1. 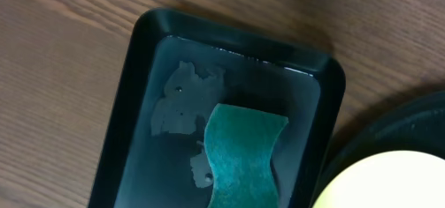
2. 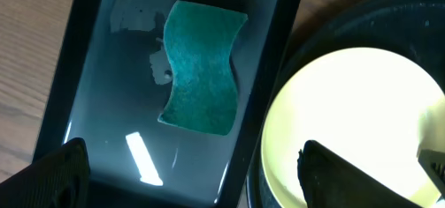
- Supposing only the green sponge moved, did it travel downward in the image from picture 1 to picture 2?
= no
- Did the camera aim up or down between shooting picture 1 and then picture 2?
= down
